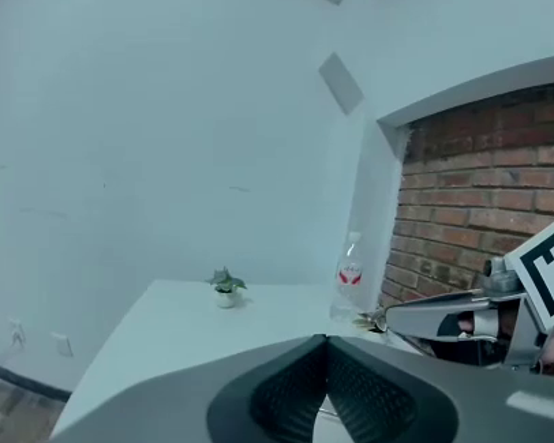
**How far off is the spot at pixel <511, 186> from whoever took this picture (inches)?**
~11.7 inches

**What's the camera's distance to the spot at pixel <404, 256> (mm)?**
~620 millimetres

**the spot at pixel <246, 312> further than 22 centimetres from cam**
Yes

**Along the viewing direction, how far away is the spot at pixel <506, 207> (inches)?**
~12.0 inches

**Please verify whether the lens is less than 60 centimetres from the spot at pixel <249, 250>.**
No

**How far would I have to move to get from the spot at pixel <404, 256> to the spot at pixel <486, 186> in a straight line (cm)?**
~35.7 centimetres

